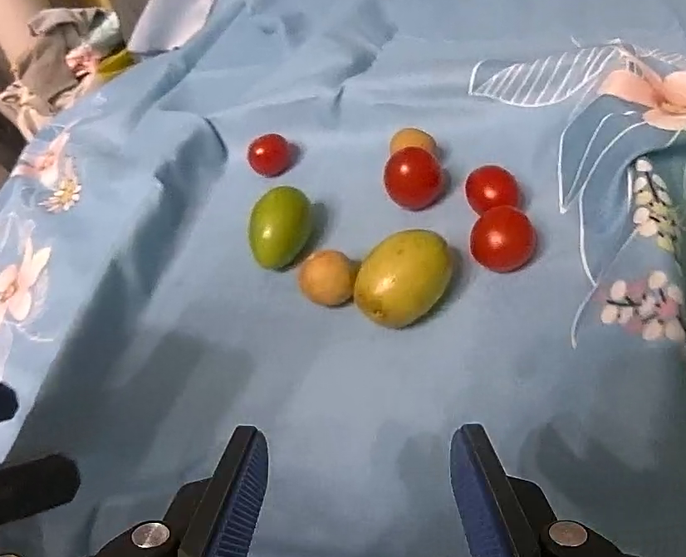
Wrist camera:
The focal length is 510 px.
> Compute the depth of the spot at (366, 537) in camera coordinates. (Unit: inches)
6.4 inches
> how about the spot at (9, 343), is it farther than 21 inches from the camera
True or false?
false
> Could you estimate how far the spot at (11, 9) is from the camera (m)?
0.875 metres
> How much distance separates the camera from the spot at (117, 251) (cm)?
28.3 centimetres
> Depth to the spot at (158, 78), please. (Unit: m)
0.488 metres
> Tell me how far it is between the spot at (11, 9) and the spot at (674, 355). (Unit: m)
1.313 metres
